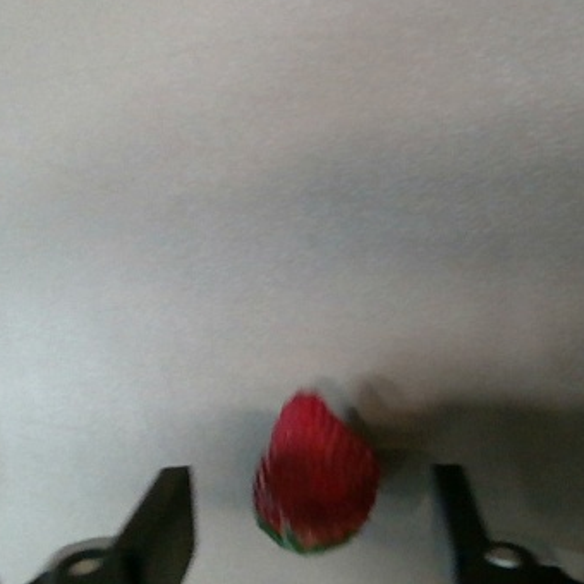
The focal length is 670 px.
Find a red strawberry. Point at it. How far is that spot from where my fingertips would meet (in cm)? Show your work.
Where the fingertips would meet: at (312, 500), depth ≈ 16.4 cm
Red strawberry: at (315, 486), depth ≈ 15.6 cm
Ahead = object depth - fingertip depth = 15.6 - 16.4 = -0.8 cm
Right of the fingertips ≈ 0.1 cm
Down from the fingertips ≈ -0.6 cm
Straight-line distance = sqrt(ahead^2 + right^2 + down^2) = sqrt((-0.8)^2 + 0.1^2 + (-0.6)^2) = 1.0 cm
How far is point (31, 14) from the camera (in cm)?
21.0
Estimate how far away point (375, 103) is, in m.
0.15
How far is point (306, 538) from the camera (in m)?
0.15
